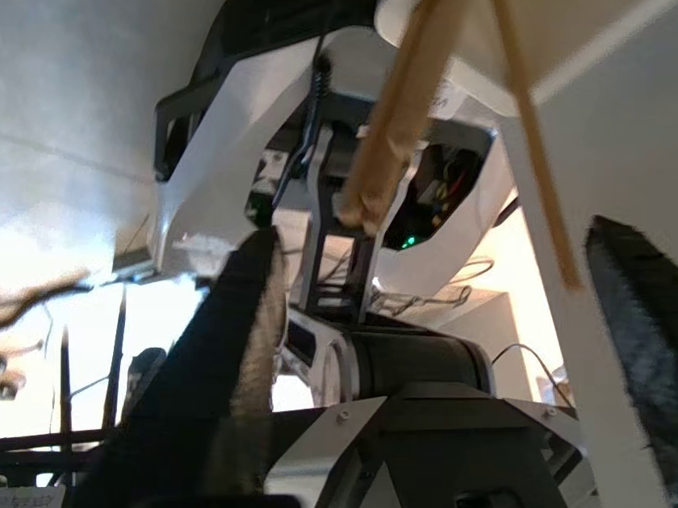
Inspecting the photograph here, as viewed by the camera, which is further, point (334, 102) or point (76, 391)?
point (76, 391)

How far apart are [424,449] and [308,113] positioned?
0.41 metres

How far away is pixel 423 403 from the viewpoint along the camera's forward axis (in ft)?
1.57

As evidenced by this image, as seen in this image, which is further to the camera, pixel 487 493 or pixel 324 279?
pixel 324 279

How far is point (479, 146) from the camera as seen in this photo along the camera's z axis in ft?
2.34

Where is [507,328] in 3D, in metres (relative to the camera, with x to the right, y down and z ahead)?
(0.543, 0.241, 1.646)

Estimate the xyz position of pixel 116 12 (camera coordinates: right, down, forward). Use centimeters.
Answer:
(-31.9, -34.9, 80.0)

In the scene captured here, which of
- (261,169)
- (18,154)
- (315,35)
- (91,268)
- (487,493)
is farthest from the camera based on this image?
(91,268)

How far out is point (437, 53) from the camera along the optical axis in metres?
0.16

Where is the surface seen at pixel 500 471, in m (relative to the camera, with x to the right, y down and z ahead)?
(0.140, 0.190, 0.440)

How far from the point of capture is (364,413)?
45.3 cm

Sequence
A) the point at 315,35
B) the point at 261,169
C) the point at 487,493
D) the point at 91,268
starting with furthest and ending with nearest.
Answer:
the point at 91,268 → the point at 261,169 → the point at 315,35 → the point at 487,493

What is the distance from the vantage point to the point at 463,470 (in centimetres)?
43.1

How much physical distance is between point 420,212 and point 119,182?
0.63 m

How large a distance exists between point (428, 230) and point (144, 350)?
114.7cm

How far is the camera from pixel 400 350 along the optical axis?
1.818 feet

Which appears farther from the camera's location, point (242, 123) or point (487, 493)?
point (242, 123)

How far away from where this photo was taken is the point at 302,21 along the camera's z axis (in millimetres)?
573

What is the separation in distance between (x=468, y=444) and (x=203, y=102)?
1.623 ft

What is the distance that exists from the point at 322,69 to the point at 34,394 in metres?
2.18

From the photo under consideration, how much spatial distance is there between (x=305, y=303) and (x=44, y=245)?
796 millimetres

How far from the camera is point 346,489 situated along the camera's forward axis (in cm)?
45.1

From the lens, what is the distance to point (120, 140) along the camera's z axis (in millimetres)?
1023
